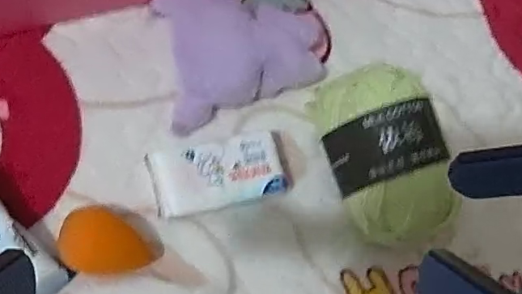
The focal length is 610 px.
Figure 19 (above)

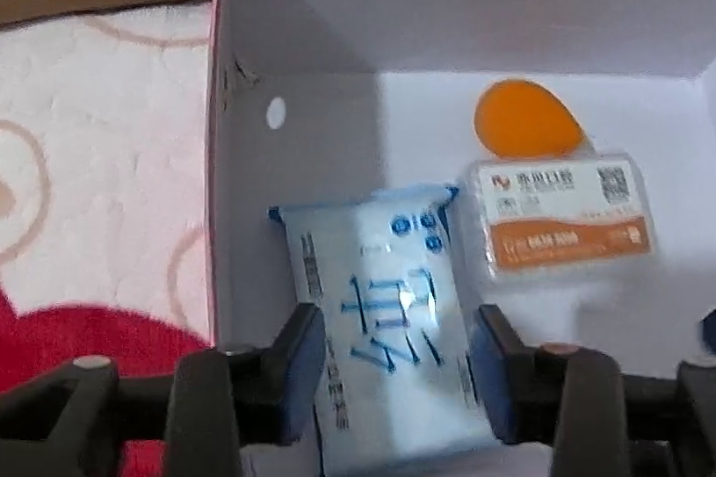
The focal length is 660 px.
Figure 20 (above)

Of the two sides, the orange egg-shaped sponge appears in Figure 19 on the left.
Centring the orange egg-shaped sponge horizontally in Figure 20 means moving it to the left.
